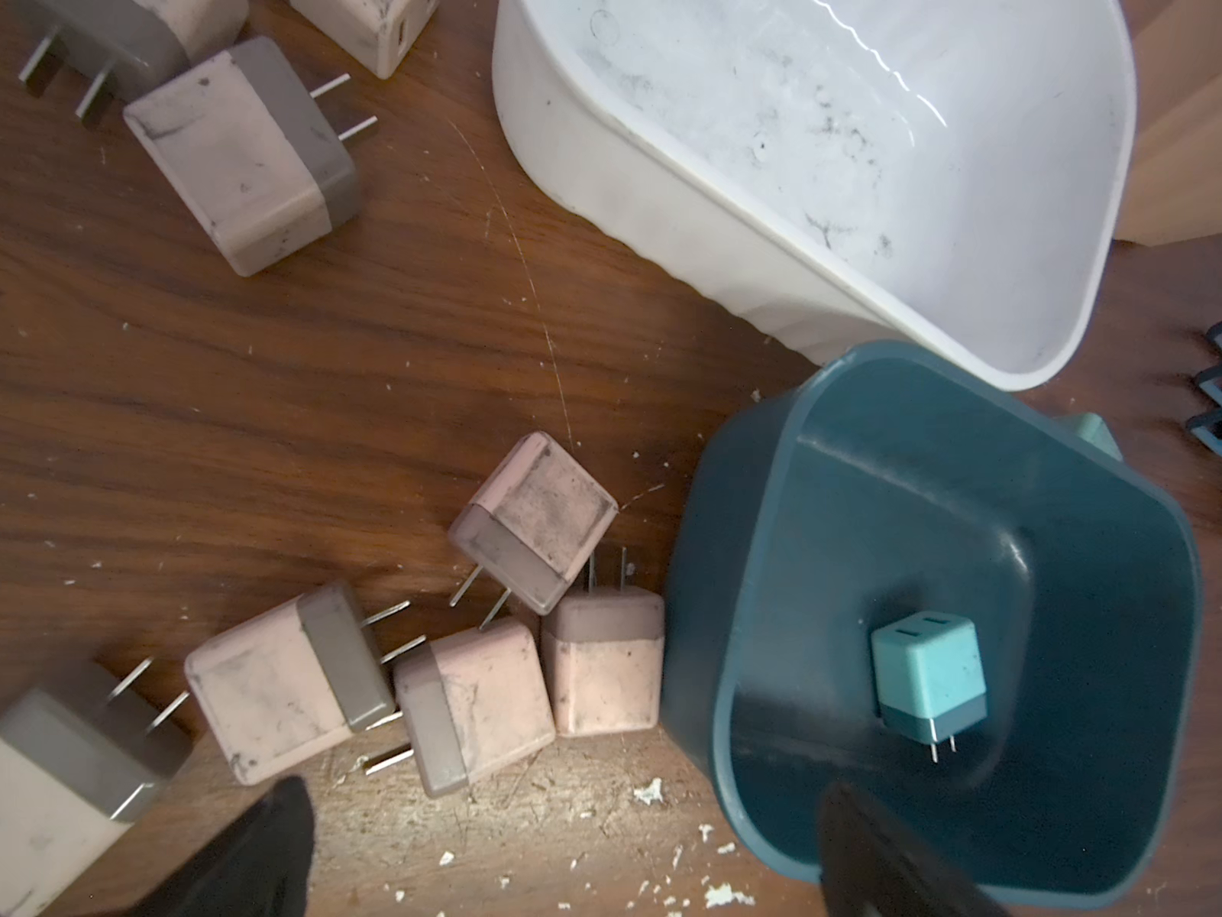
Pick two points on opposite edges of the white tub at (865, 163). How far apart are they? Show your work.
Actual span ~ 22.4 cm
Edge pixels: (548, 194), (1120, 194)
Apparent span = 1120 - 548 = 572 px
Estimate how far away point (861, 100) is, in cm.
23.8
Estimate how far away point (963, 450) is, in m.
0.213
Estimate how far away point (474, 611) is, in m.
0.188
